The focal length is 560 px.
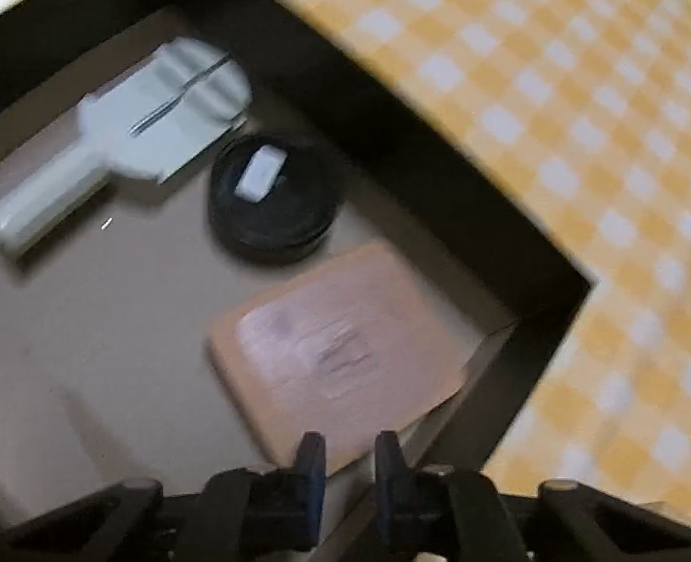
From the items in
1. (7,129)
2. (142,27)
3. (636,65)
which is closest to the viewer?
(7,129)

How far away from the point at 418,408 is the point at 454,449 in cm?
2.8

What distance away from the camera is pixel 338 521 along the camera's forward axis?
0.597ft

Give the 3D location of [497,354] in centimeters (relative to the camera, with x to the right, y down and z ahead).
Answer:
(5.5, 2.6, 19.9)

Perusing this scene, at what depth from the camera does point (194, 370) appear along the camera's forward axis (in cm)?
19.2

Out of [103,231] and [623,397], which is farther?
[623,397]

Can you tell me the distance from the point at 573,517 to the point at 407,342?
0.414ft

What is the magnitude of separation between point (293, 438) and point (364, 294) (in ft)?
0.188

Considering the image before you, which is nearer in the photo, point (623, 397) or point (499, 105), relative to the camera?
point (623, 397)

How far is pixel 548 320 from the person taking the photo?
0.590ft

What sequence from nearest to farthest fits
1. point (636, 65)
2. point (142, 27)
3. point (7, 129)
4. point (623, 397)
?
point (7, 129), point (142, 27), point (623, 397), point (636, 65)

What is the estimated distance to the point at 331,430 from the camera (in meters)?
0.183

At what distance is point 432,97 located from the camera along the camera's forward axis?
0.262m

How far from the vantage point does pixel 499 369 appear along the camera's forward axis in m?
0.186

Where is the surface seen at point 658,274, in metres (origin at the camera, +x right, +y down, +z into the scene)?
(0.161, -0.005, 0.259)

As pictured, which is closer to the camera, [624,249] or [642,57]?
[624,249]

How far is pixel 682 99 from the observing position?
31.3 cm

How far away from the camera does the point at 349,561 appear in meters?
0.156

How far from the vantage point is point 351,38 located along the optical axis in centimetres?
26.1

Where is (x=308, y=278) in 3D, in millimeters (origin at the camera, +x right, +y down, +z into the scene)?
(-13, -1, 200)

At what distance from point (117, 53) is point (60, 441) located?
0.151m

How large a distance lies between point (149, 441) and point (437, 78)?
211mm

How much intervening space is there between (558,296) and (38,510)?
192mm
